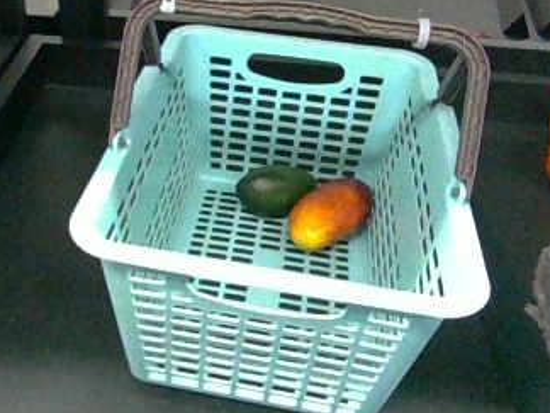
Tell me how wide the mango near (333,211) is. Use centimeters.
That'd be about 6.1 cm.
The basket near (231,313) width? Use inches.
It's about 11.5 in across.
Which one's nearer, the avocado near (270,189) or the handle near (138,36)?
Closer: the handle
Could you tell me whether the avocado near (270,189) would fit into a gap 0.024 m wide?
No
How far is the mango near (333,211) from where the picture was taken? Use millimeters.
It's about 724 mm away.
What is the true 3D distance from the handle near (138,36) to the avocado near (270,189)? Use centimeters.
roughly 27.7 cm
